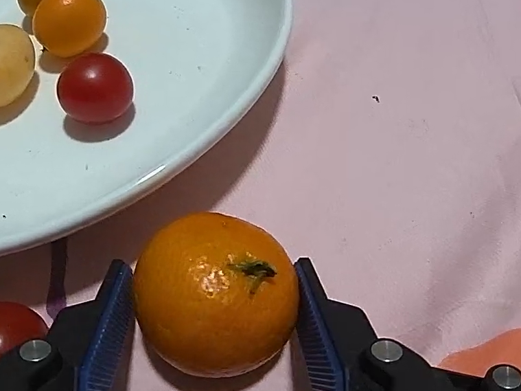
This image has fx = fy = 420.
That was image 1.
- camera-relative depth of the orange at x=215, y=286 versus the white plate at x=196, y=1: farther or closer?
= closer
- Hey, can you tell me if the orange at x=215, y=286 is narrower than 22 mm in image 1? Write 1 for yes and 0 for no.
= 0
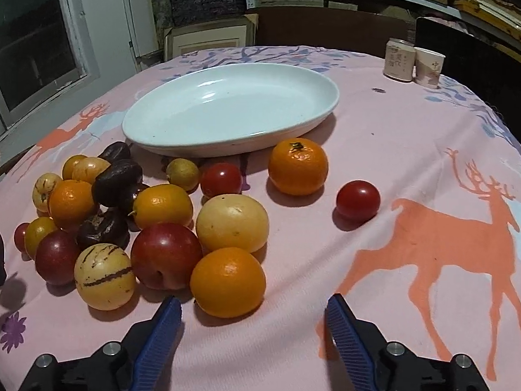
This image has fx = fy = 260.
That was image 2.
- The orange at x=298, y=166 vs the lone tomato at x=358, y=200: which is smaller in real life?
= lone tomato
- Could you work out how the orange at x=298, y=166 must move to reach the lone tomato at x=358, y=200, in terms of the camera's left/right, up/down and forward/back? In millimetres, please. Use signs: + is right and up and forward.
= [+37, -24, -12]
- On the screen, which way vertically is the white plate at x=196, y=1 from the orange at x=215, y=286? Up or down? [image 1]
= up
